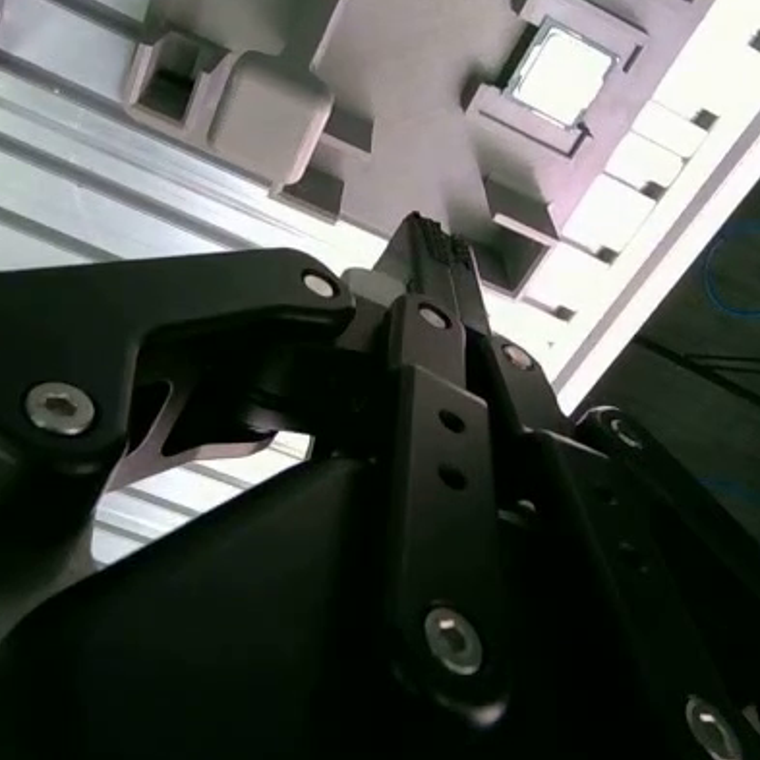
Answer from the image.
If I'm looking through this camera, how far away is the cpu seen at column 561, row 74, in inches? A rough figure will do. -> 13in
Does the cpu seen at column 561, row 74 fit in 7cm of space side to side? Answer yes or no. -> yes
